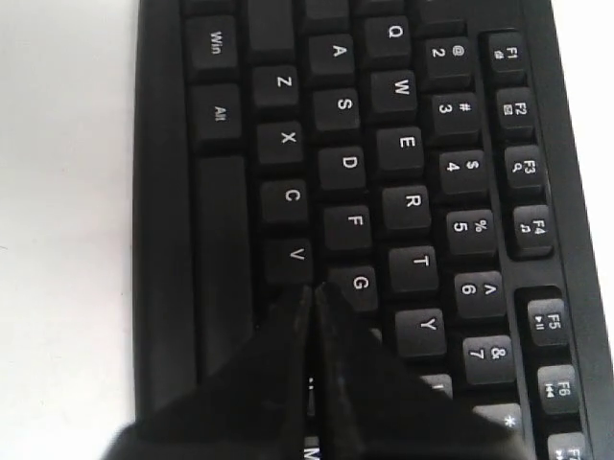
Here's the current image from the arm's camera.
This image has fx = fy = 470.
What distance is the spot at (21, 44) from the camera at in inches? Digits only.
6.8
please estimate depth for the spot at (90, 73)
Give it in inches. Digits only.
6.7
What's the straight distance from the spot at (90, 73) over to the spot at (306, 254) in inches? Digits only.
4.0
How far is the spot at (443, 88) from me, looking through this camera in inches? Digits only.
6.2
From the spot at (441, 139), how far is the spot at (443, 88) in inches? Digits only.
0.7
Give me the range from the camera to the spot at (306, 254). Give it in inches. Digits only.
5.8
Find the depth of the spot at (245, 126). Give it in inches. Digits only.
6.0
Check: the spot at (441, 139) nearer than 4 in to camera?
No
